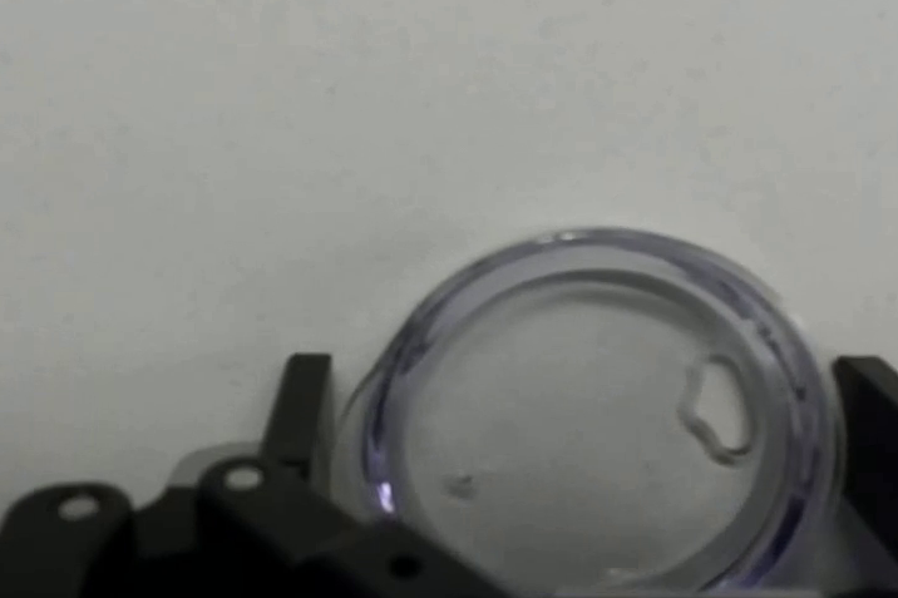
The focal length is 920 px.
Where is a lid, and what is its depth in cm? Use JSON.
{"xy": [592, 430], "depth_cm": 16.0}
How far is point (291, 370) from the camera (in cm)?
14.7
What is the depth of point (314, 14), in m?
0.145
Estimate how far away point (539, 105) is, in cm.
14.7
